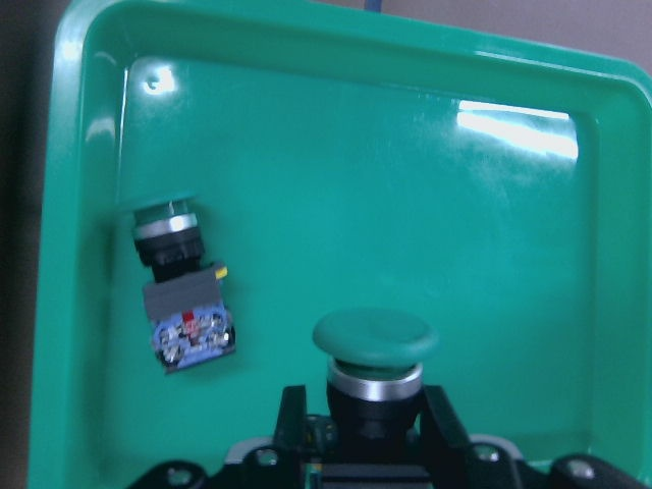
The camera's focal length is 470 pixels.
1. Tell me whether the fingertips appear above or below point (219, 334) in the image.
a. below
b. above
a
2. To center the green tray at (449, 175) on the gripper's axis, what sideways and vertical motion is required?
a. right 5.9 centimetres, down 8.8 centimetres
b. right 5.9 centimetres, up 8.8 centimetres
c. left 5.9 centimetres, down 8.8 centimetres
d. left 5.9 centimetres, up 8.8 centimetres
b
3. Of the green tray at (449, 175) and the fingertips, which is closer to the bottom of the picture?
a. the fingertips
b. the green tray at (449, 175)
a
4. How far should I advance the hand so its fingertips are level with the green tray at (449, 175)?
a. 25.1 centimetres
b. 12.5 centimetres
b
